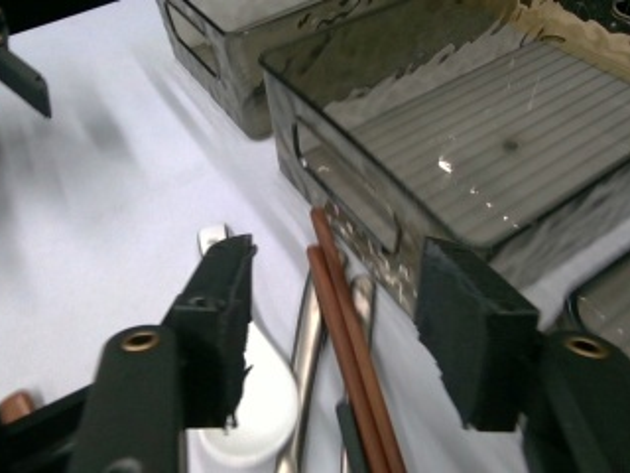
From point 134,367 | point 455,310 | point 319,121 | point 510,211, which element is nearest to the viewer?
point 134,367

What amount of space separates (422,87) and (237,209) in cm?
16.3

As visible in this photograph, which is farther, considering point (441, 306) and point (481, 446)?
point (481, 446)

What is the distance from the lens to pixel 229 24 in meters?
0.384

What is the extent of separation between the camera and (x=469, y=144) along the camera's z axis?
11.01 inches

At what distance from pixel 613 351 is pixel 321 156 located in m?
0.156

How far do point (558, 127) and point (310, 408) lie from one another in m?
0.238

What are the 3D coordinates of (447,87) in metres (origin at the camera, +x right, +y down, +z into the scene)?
(0.097, -0.109, 0.318)

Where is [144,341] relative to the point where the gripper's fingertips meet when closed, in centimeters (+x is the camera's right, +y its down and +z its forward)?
(-3.0, 1.0, -4.7)

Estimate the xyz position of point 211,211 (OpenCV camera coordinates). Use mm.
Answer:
(-64, -15, 260)

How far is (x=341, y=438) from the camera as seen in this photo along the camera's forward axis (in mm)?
178

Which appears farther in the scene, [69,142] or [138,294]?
[69,142]

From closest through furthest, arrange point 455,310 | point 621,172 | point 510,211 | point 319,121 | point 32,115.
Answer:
point 455,310 < point 621,172 < point 319,121 < point 510,211 < point 32,115

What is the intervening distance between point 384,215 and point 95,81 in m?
0.311

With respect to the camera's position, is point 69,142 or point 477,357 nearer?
point 477,357

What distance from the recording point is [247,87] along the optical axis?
0.263 m

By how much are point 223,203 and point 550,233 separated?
0.176 meters

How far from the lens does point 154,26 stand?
0.413m

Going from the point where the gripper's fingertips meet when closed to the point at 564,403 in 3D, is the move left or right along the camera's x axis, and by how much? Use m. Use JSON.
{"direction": "right", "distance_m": 0.031}

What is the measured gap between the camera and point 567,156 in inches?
10.55

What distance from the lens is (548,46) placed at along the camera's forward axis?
34.3cm

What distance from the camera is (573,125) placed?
0.934ft

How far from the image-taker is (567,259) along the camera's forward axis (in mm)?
223

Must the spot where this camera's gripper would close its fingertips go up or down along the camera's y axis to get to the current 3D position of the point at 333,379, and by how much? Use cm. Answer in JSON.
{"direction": "down", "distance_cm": 5.8}

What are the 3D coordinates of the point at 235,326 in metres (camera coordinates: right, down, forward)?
(-0.014, 0.016, 0.075)

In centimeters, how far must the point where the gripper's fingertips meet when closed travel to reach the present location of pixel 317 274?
10.1

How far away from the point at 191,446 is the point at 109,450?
5.94 inches
